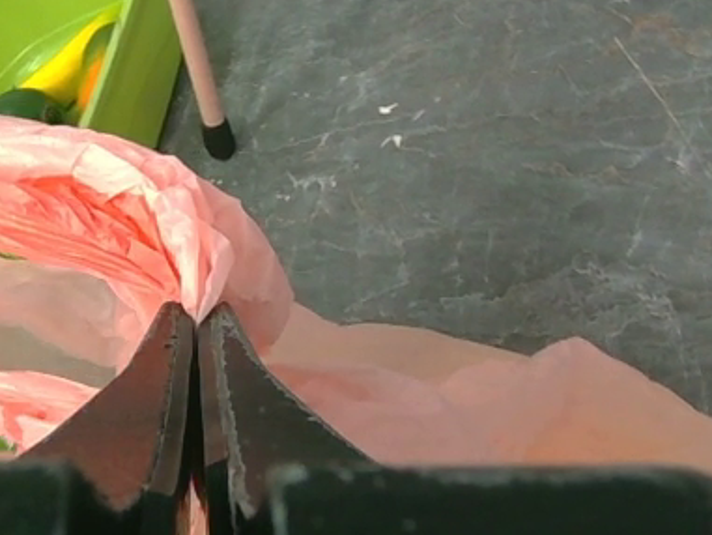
How far does the camera sit from pixel x=223, y=120 in cm? A rough figure will do. Use a full sentence.
Answer:
The image puts pixel x=223, y=120 at a depth of 50 centimetres.
How far does the camera sit from pixel x=223, y=217 in cm? A rough figure will do. Use a full sentence.
Answer:
The image puts pixel x=223, y=217 at a depth of 14 centimetres.
How far does the camera sit from pixel x=412, y=109 in cm? A rough figure will do. Use a full sentence.
Answer:
The image puts pixel x=412, y=109 at a depth of 45 centimetres.
How far does the camera sit from pixel x=413, y=25 in cm? A rough figure will do. Use a full sentence.
Answer:
The image puts pixel x=413, y=25 at a depth of 48 centimetres.
How far does the camera sit from pixel x=499, y=318 in cm? A rough figure will do. Use a full sentence.
Answer:
The image puts pixel x=499, y=318 at a depth of 37 centimetres.
How far does the camera sit from pixel x=380, y=68 in cm? A rough figure will do. Use a full sentence.
Answer:
The image puts pixel x=380, y=68 at a depth of 48 centimetres.
How far does the camera sit from pixel x=206, y=341 in cm? A rough figure will do. Use a full sentence.
Answer:
Pixel x=206, y=341 appears at a camera distance of 12 centimetres.
